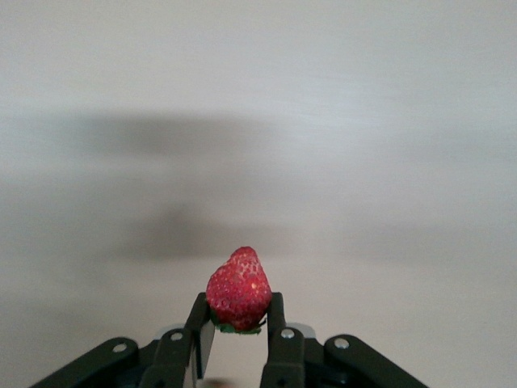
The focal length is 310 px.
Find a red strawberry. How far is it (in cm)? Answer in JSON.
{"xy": [239, 295], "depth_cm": 14.6}
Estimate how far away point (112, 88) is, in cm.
24.4
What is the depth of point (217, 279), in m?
0.153
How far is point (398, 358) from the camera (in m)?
0.312
